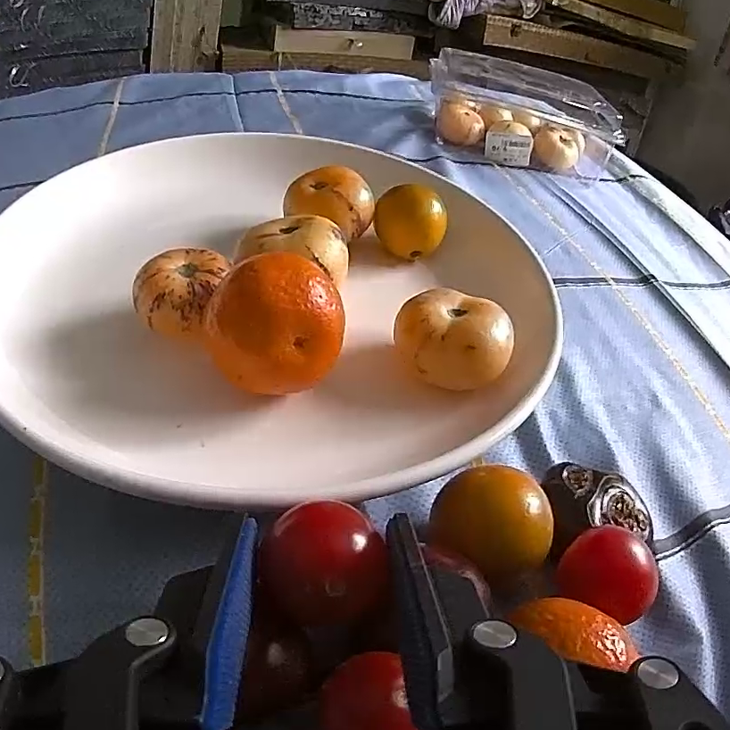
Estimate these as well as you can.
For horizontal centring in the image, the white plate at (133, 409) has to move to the right.
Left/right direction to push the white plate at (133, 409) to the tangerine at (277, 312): right.
